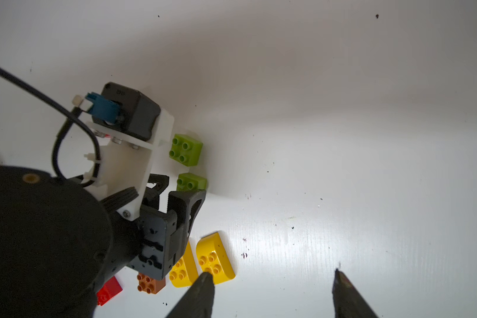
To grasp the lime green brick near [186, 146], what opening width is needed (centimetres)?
4 cm

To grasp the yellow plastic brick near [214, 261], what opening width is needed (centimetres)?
4 cm

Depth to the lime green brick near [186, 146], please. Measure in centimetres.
26 cm

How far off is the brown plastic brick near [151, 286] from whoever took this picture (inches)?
12 in

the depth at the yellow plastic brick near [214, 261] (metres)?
0.26 m

